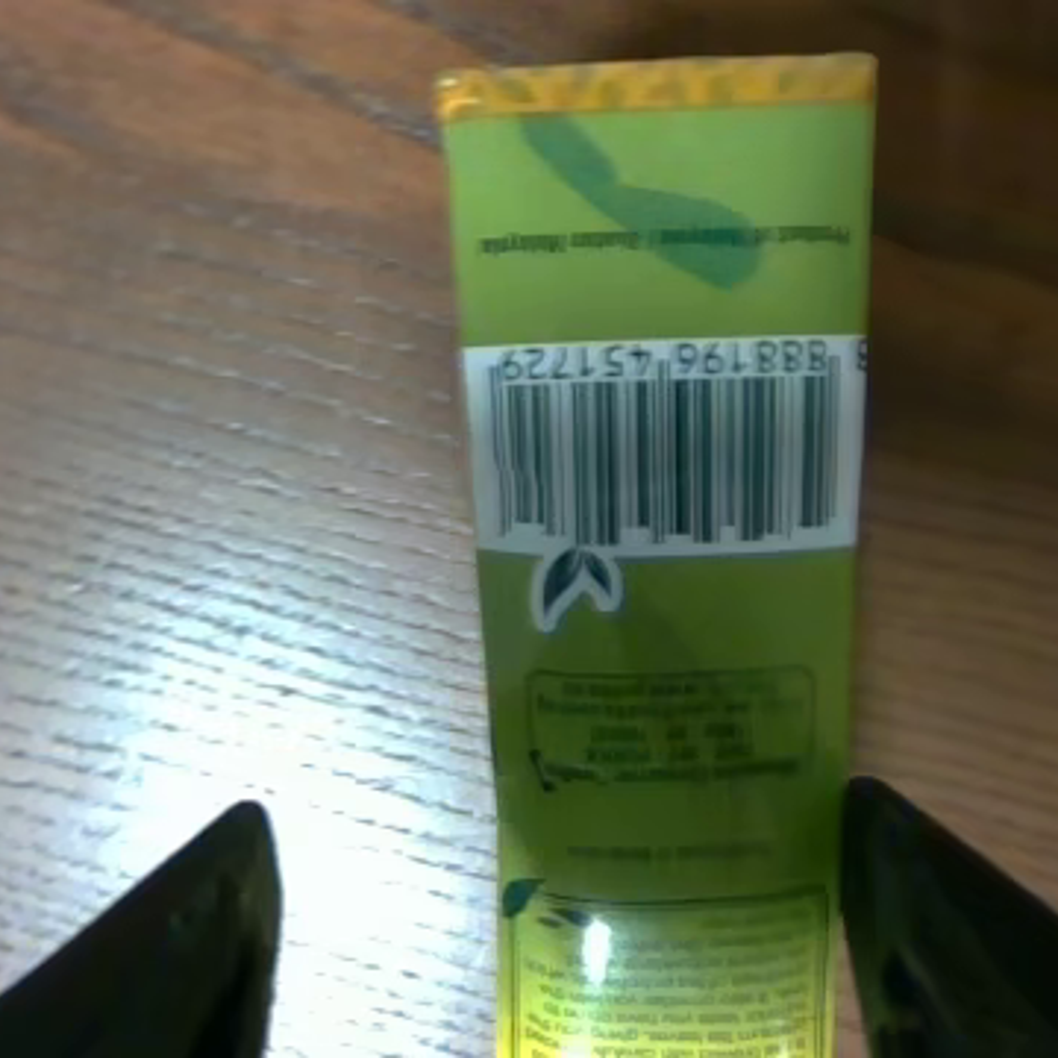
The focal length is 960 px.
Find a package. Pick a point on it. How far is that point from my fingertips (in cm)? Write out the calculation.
Where the fingertips would meet: pixel (533, 875), depth ≈ 9.5 cm
Package: pixel (656, 177), depth ≈ 7.9 cm
Ahead = object depth − fingertip depth = 7.9 − 9.5 = -1.6 cm
Right of the fingertips ≈ 1.0 cm
Down from the fingertips ≈ -6.4 cm
Straight-line distance = √(ahead² + right² + down²) = √((-1.6)² + 1.0² + (-6.4)²) = 6.7 cm
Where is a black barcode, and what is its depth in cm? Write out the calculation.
Pixel: (656, 456)
Edges: (479, 455), (846, 449)
Size in pixels = √((846 − 479)² + (455 − 449)²) = 367 px
Real size ≈ 3.2 cm
Distance = focal length × real size / size in pixels = 960 × 3.2 / 367 = 8.4 cm
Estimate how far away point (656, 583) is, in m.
0.08
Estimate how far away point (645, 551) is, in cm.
8.4
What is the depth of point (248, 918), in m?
0.08
